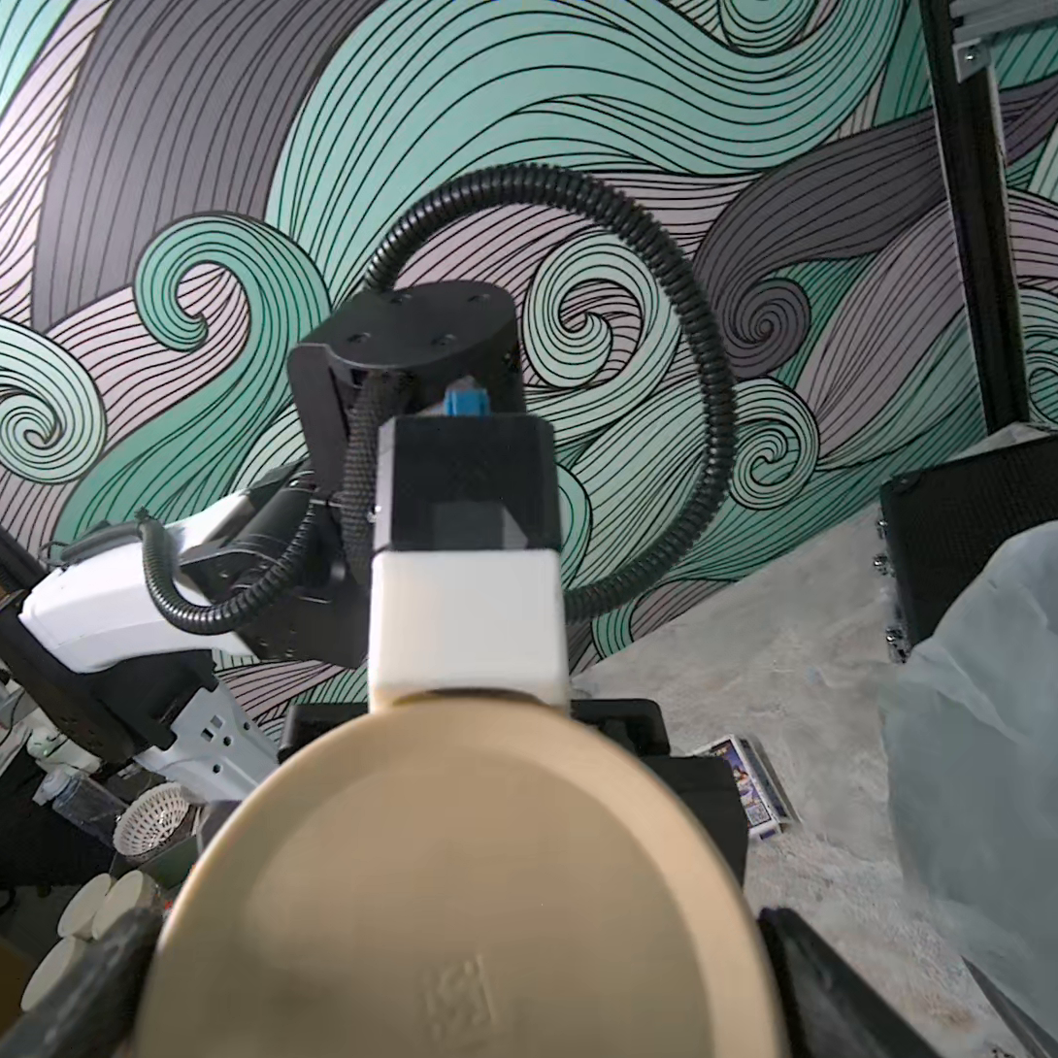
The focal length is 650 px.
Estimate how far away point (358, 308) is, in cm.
20.6
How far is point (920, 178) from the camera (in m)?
0.660
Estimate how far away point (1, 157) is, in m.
0.557
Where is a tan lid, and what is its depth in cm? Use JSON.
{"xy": [460, 963], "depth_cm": 7.7}
